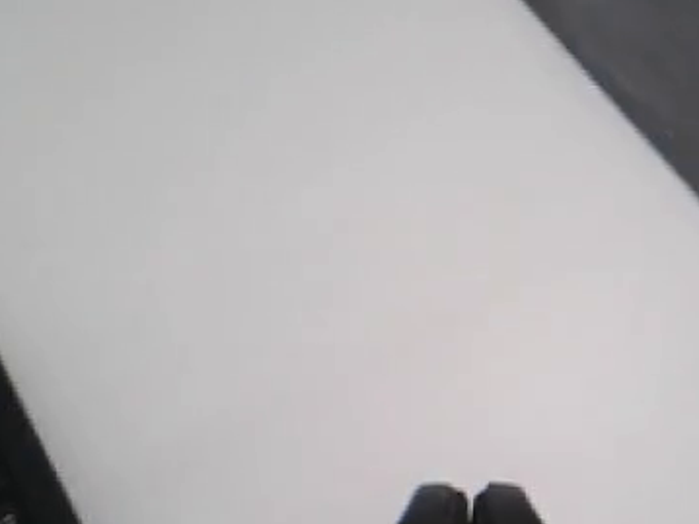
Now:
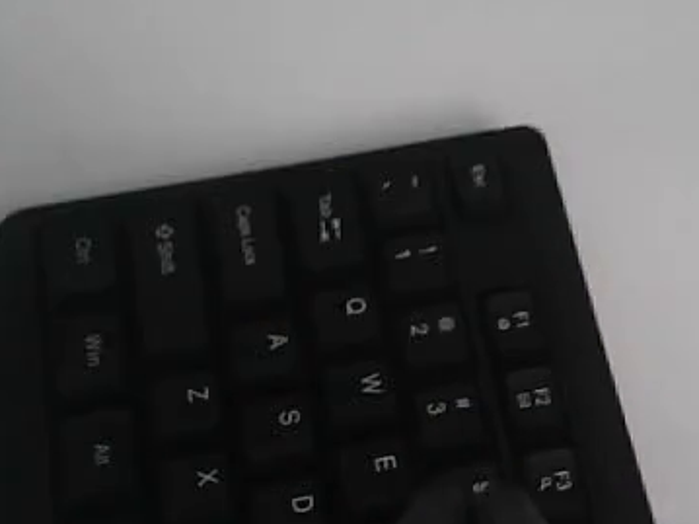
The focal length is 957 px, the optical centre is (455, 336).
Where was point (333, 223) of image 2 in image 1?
out of view
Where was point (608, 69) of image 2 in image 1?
[19, 248]
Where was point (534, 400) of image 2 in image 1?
out of view
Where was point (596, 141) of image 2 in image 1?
[18, 297]
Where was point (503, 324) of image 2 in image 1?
out of view
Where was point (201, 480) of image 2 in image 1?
out of view
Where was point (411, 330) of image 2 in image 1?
out of view
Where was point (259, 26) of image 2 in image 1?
out of view
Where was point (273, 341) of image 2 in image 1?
out of view
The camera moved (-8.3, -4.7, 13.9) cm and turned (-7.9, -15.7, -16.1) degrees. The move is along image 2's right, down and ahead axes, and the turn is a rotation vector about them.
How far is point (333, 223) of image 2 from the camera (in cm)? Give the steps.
Match in image 1: out of view, so can't triangulate
Estimated depth ≈ 22.9 cm
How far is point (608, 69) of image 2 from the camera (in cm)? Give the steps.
Match in image 1: (19, 248)
Lens distortion: small
Corrected for the turn = (19, 248) rotated by (7.9, 15.7, 16.1) degrees = (353, 48)
Disparity in x = 353 − 608 = -255 px
Pixels from centre = 353 − 455 = -102 px
Depth = (focal length × move right − pixels from centre × move ahead) ÷ disparity = (957 × (-8.3) − (-102) × 13.9) ÷ (-255) = (-7943.1 − (-1417.8)) ÷ (-255) = -6525.3 ÷ (-255) = 25.6 cm
